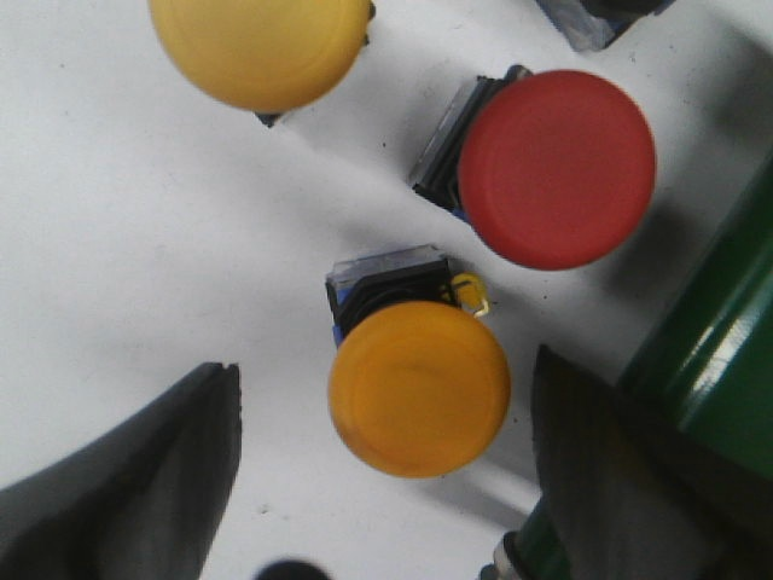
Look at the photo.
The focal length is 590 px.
(1) To grasp the red button near [554, 167], what opening width is needed in millimeters? Answer in JSON.
Solution: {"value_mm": 39}
(2) Compare the depth of the red button near [554, 167] and the white counter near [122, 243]. Which is farther? Answer in JSON.
Solution: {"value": "white counter"}
(3) i need the depth for the yellow button near [419, 387]
[millimeters] Answer in JSON.
Solution: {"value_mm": 121}
